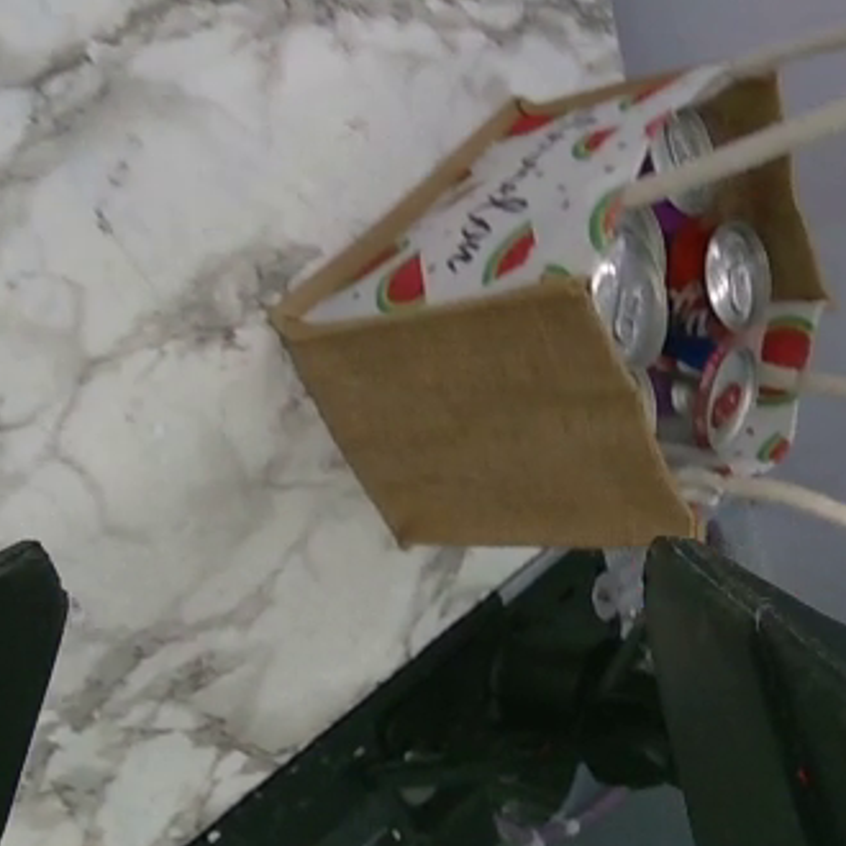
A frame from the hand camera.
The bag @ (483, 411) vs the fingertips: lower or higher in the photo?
The bag @ (483, 411) is higher in the photo.
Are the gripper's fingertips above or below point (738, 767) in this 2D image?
The gripper's fingertips appear above point (738, 767) in the 2D image.
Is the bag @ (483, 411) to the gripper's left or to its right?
I'm going with right.
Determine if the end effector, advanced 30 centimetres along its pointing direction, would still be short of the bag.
no
